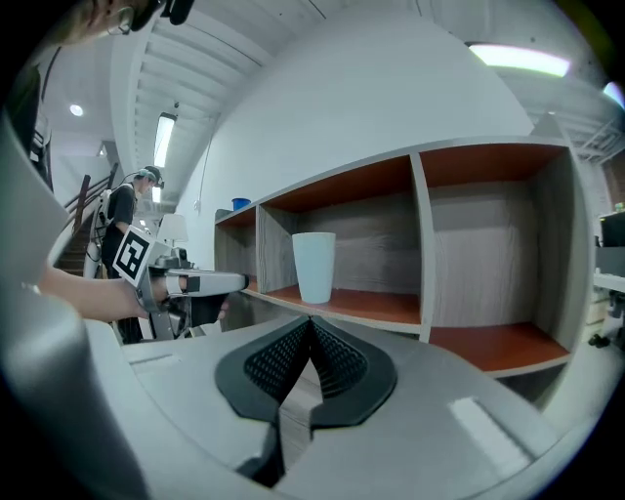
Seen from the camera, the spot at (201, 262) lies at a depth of 1.072 m.
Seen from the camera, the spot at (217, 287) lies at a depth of 0.161 m.
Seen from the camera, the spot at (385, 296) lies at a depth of 0.256 m.
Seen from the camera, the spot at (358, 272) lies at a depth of 0.317 m.
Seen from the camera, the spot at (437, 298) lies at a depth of 0.219 m.
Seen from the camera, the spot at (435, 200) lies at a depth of 0.225 m.
